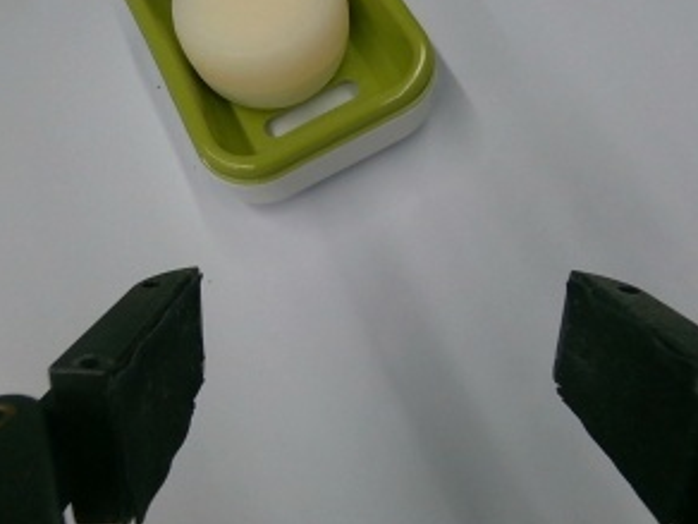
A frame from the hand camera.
Say whether the cream round soap @ 259,37 is located less than 85 millimetres from the camera that shot this. -> no
Relative to pixel 87,372, how far back does pixel 252,252 sit, in millimetres? -> 148 millimetres
Work out which of pixel 684,20 and pixel 178,331 is closer to the camera. -> pixel 178,331
Estimate how far from the lens pixel 388,288 is. Measure in millimetres. -> 201 millimetres
